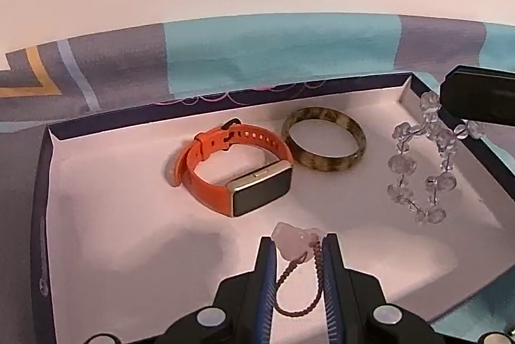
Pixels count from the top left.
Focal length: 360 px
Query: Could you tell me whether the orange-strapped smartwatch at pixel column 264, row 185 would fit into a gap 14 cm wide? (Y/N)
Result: Y
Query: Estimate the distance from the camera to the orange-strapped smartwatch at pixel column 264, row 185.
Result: The depth is 20.3 cm.
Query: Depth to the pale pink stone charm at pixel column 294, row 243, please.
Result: I'd say 12.5 cm.
